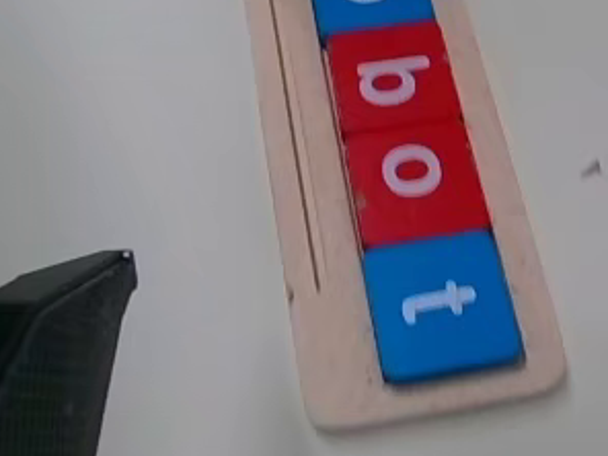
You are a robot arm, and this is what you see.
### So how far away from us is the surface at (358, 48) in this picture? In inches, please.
About 8 inches

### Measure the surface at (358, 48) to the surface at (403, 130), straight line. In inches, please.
About 1 inch

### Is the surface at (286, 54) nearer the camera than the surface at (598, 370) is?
No

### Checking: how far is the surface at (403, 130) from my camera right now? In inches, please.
About 8 inches

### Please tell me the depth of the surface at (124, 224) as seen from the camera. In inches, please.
About 8 inches

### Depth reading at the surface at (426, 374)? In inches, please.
About 7 inches

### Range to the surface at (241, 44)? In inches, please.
About 8 inches

